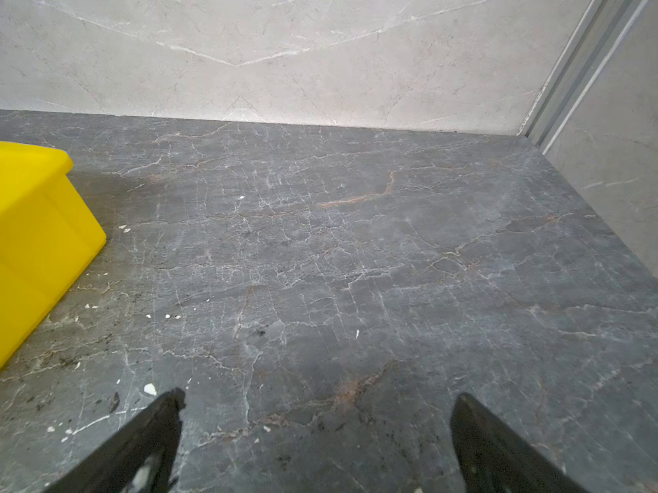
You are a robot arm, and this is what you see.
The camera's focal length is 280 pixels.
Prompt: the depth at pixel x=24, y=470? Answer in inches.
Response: Depth: 5.3 inches.

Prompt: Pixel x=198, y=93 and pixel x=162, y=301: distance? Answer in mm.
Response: Estimated: 322 millimetres.

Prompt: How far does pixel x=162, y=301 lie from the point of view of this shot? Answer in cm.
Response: That's 20.1 centimetres.

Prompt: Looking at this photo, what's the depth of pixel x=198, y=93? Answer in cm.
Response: 39.7 centimetres, roughly.

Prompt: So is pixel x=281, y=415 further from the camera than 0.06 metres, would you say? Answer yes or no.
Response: yes

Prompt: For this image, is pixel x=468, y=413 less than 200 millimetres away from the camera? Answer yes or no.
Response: yes

